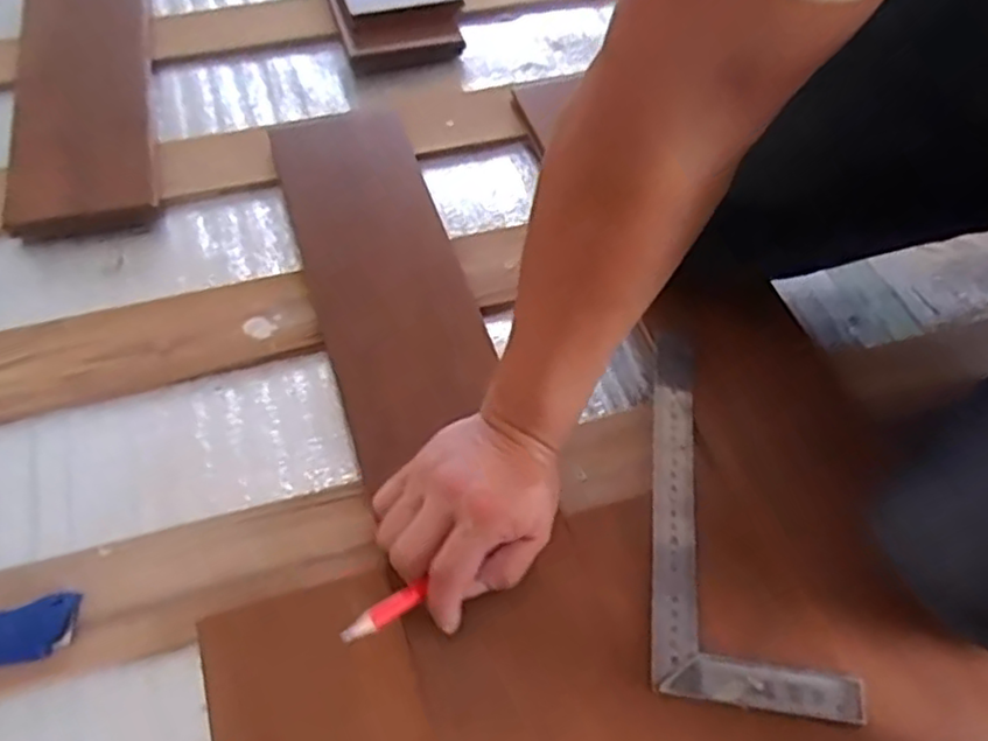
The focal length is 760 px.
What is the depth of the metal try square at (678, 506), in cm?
52.1
